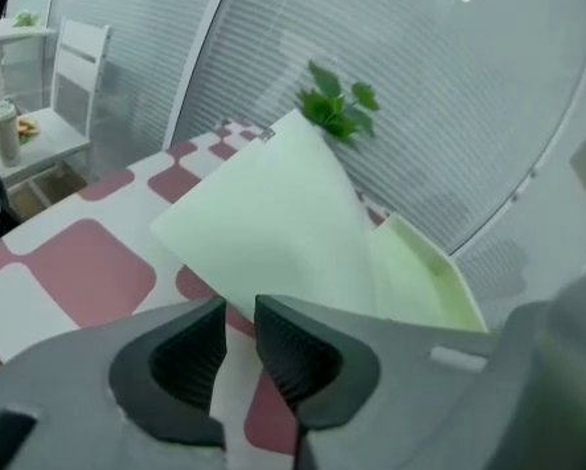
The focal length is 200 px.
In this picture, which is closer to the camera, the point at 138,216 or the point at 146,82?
the point at 138,216

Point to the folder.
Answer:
(282, 216)

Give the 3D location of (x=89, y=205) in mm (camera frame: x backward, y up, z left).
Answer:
(-123, 20, 184)

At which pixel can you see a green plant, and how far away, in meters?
(336, 109), 0.365 meters

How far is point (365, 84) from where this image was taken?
429 millimetres

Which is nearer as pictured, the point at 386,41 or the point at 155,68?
the point at 386,41

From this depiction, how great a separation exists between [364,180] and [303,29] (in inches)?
17.80

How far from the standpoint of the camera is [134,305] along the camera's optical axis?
0.114 m

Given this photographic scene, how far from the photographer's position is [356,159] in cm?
56.1

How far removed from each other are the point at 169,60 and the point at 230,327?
718 mm

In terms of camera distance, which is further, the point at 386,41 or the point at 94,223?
the point at 386,41

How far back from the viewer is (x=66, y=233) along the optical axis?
10.0 centimetres

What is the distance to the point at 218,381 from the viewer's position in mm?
119

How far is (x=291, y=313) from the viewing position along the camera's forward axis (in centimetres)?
9.2

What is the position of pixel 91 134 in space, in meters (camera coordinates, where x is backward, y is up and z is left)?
(-0.464, 0.377, 0.775)

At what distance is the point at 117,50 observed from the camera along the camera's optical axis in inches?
13.29

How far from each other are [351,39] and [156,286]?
0.621 metres

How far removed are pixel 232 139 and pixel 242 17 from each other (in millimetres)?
364

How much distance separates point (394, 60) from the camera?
38.1cm
